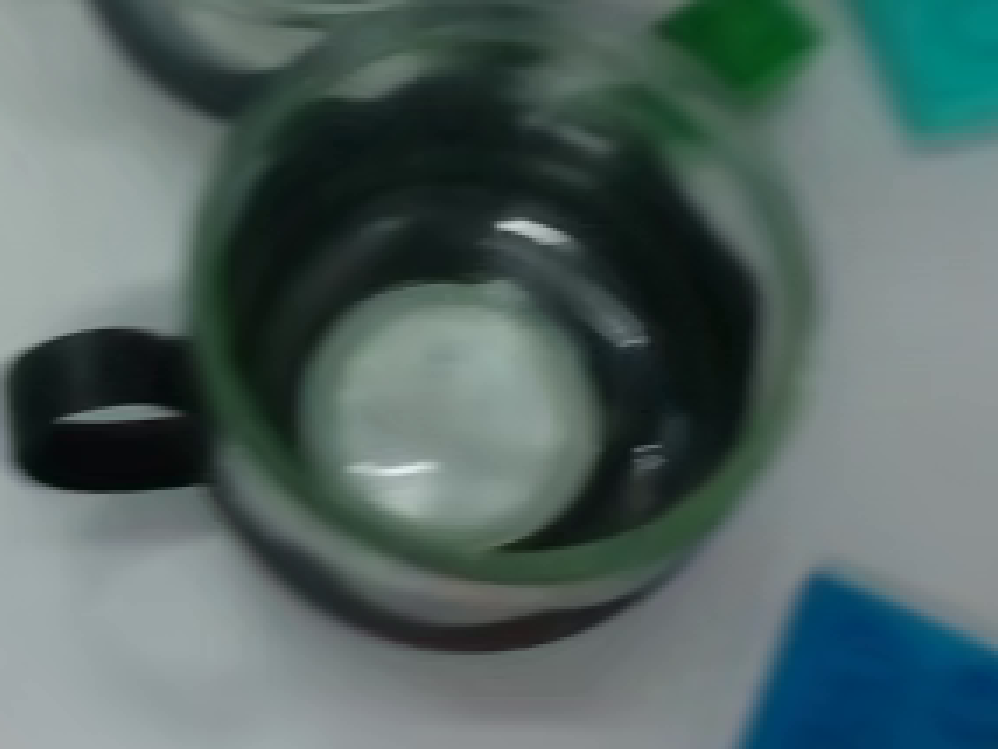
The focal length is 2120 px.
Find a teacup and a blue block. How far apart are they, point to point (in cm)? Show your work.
Teacup: at (491, 323), depth ≈ 29.7 cm
Blue block: at (877, 726), depth ≈ 27.2 cm
Difference across the image ≈ 6.9 cm
Depth difference = 29.7 − 27.2 = 2.5 cm
Straight-line distance = √(difference across the image² + depth difference²) = √(6.9² + 2.5²) = 7.3 cm
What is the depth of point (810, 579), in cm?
28.1
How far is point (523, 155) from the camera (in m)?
0.28
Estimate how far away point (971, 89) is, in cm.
30.5
